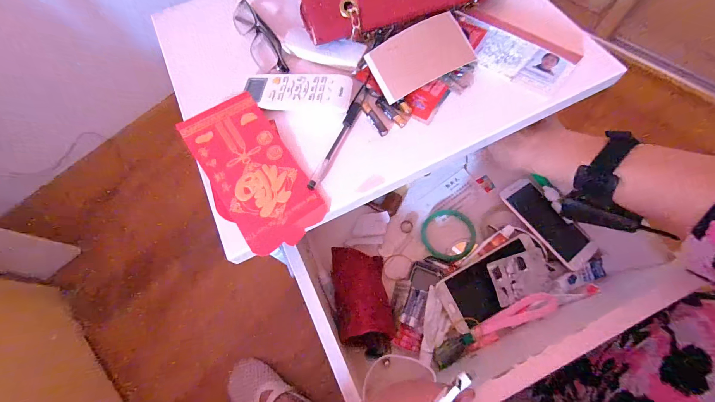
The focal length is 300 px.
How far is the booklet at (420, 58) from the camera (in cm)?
34.2
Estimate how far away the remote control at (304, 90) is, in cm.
34.1
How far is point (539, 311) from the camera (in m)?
0.367
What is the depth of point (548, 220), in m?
0.416
